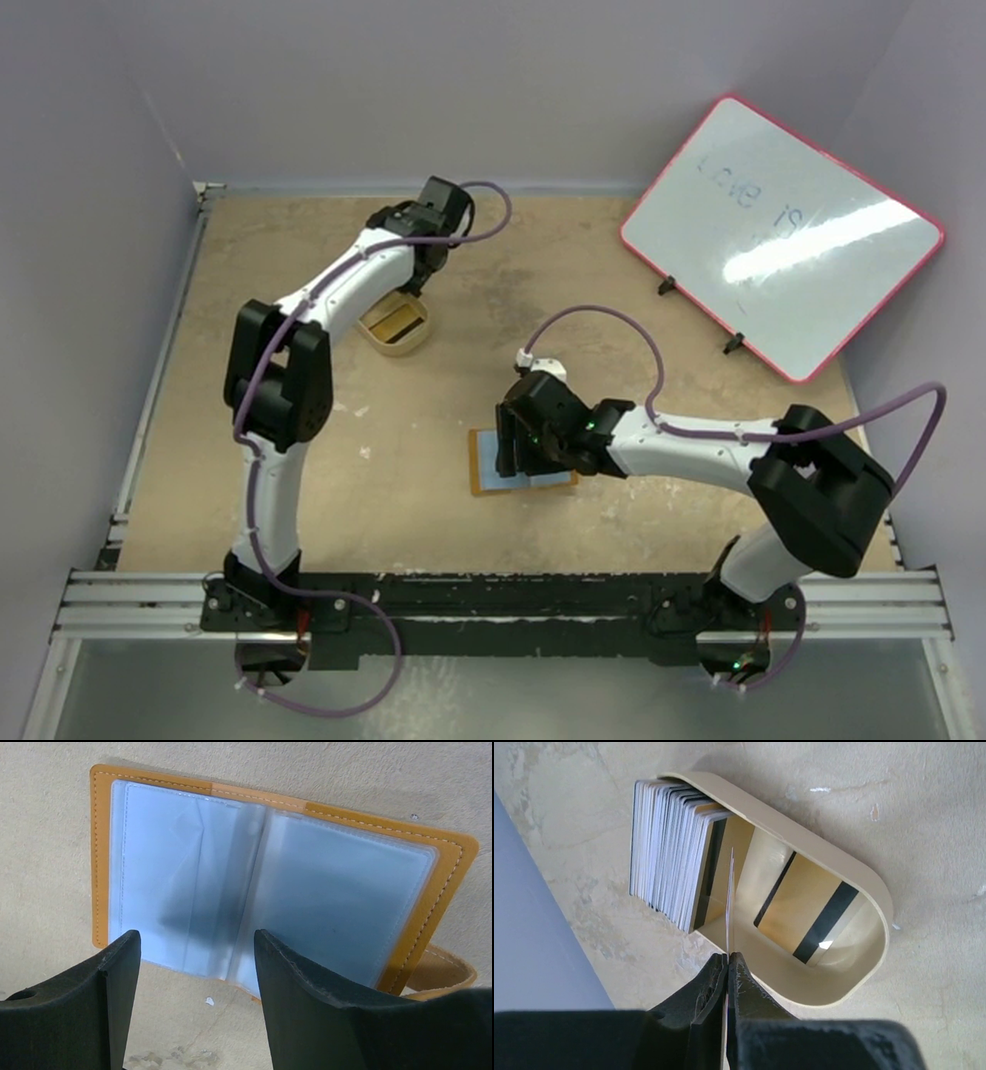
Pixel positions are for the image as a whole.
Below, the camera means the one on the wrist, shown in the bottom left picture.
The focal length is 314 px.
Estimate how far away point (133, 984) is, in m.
0.13
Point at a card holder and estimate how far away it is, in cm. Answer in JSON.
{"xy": [270, 892], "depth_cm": 14.3}
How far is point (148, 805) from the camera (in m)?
0.14
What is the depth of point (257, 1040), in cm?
19.1
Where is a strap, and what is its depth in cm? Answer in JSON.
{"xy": [439, 974], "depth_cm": 13.5}
